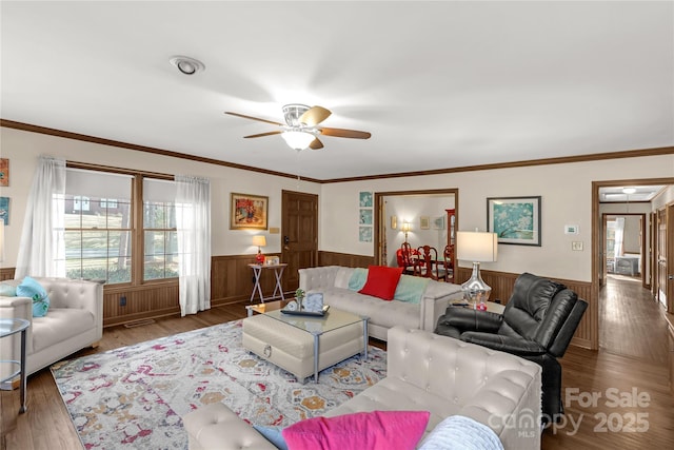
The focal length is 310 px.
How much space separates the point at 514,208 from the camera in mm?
4672

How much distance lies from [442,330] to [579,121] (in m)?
2.30

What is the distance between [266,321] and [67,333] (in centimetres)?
193

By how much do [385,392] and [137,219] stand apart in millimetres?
4210

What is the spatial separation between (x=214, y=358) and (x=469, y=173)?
14.7 feet

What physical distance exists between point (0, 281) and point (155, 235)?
1.69m

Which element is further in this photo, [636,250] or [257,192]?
[636,250]

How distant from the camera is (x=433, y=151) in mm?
4184

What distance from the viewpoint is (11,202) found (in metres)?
3.46

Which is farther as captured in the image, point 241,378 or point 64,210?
point 64,210

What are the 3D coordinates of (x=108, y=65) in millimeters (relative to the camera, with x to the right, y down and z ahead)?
(-1513, -1056, 2090)

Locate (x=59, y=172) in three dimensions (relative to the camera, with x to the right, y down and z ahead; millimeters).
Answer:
(-3286, -624, 3729)

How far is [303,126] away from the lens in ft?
9.03

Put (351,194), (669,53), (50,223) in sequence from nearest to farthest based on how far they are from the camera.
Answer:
(669,53)
(50,223)
(351,194)

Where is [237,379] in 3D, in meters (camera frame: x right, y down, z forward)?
(-0.91, 1.42, 2.89)

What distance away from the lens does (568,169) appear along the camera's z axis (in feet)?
13.9

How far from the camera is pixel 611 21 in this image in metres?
1.53

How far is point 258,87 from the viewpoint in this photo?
2.34 m

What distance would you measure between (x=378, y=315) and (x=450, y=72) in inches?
108

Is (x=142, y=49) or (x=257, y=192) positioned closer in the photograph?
(x=142, y=49)

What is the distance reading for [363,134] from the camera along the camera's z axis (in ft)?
8.54

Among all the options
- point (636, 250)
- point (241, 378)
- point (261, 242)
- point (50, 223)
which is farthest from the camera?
point (636, 250)

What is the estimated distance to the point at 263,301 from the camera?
5.67m
